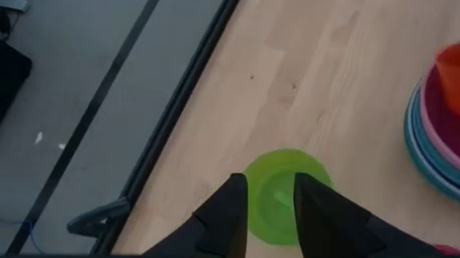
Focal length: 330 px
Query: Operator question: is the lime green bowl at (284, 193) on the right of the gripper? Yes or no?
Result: Yes
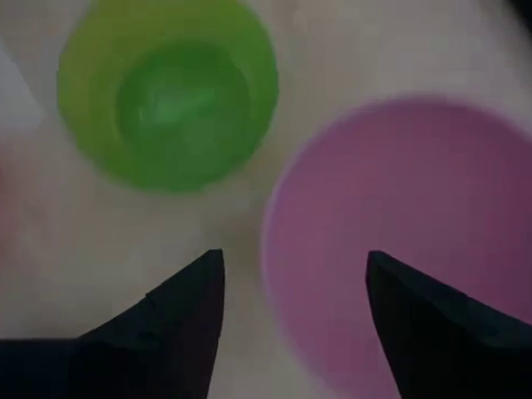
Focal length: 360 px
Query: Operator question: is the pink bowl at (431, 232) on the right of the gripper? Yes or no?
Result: Yes
